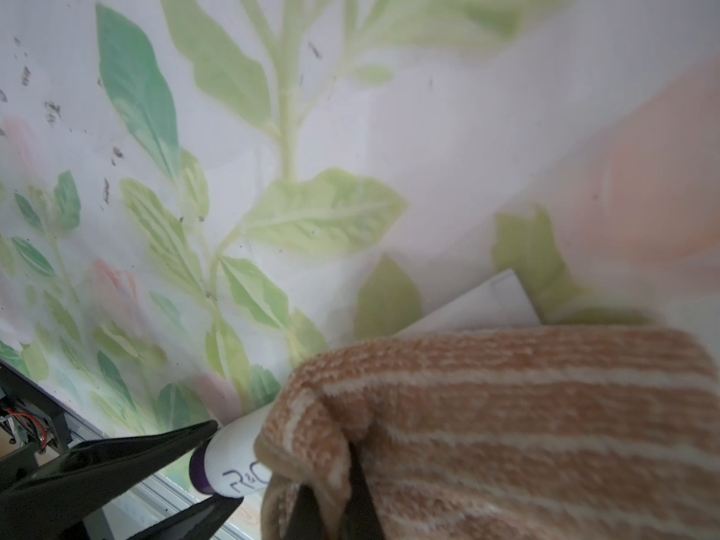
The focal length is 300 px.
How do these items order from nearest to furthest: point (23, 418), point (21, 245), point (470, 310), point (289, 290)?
1. point (470, 310)
2. point (289, 290)
3. point (21, 245)
4. point (23, 418)

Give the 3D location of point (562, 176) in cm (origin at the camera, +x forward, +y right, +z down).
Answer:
(7.9, 4.9, -2.1)

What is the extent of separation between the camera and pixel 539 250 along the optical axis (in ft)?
0.284

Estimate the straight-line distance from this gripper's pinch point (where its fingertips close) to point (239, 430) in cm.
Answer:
7.1

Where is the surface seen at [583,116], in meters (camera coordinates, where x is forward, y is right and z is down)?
(0.074, 0.050, -0.032)

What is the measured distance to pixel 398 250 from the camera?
0.326 feet

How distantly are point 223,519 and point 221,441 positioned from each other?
0.138 ft

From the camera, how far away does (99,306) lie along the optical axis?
0.175 metres

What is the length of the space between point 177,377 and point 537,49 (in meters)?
0.213

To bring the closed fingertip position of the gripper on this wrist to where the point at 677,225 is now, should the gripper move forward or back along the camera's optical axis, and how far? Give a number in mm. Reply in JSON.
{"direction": "back", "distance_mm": 18}

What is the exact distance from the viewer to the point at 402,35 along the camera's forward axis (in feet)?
0.256

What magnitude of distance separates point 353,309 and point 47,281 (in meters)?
0.220

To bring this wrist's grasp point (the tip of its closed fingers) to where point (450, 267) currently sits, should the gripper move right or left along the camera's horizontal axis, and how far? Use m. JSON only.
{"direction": "right", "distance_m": 0.035}

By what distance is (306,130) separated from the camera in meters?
0.094

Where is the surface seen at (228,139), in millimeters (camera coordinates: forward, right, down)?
(104, -47, -43)

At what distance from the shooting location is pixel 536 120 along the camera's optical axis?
0.076 m

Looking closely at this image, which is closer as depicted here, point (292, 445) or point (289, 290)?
point (292, 445)

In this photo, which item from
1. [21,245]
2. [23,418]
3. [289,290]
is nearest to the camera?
[289,290]

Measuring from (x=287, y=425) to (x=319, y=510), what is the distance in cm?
2.1

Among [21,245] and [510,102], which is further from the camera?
[21,245]

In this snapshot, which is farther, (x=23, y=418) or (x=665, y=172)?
(x=23, y=418)

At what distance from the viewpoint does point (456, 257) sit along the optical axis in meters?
0.094

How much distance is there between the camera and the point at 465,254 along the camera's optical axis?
9.3 centimetres

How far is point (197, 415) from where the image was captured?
0.186 metres

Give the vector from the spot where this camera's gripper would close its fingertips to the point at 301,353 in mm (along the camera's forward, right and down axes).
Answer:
(38, -18, -18)

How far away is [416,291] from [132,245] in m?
0.139
